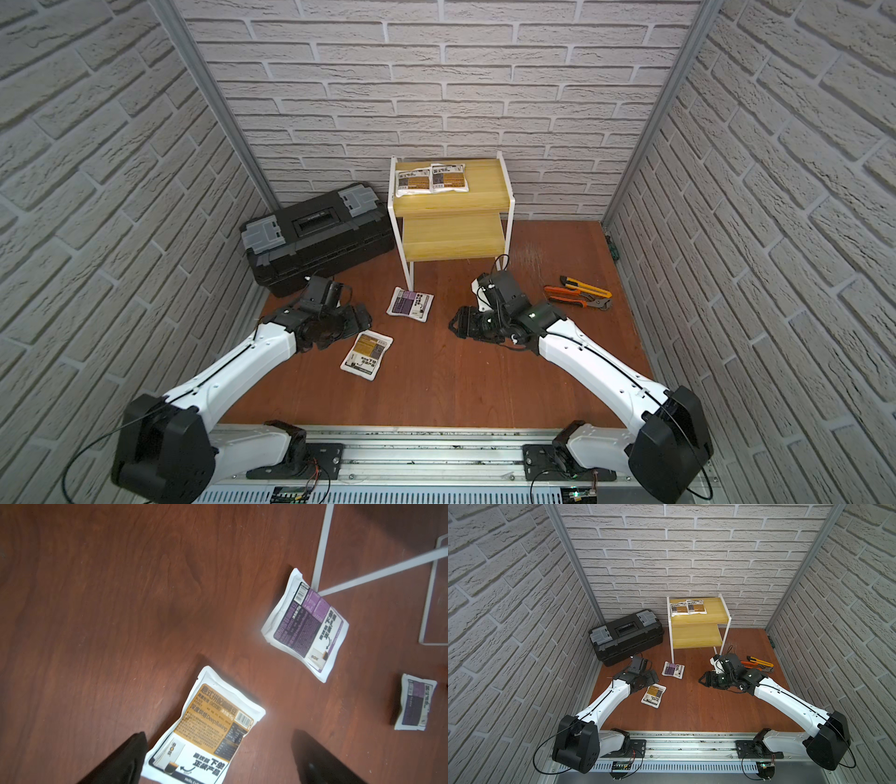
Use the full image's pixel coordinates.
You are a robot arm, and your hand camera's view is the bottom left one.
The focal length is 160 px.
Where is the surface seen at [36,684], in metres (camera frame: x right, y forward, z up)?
(-0.161, 0.137, -0.030)

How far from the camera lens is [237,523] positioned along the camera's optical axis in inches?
7.21

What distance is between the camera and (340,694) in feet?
0.81

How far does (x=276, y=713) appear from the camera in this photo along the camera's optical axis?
213 mm

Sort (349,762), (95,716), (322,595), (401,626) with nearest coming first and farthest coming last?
1. (95,716)
2. (322,595)
3. (349,762)
4. (401,626)

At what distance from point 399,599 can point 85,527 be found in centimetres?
46.3

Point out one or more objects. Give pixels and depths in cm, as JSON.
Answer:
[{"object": "orange bag", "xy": [208, 729], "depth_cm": 16.8}, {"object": "purple bag", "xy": [307, 625], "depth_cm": 20.2}]

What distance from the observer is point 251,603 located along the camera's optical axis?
0.634 ft

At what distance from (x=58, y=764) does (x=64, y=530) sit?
19.8 cm

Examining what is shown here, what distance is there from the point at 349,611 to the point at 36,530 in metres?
0.37

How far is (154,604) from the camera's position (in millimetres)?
161

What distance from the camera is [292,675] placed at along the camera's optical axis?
0.22 meters

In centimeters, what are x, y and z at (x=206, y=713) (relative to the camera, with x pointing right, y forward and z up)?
(-1.6, 16.6, -6.4)

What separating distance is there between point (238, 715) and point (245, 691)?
0.03 m

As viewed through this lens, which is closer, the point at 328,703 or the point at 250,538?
the point at 250,538

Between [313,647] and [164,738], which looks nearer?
[164,738]

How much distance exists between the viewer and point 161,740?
15.6 centimetres

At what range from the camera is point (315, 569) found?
218 mm
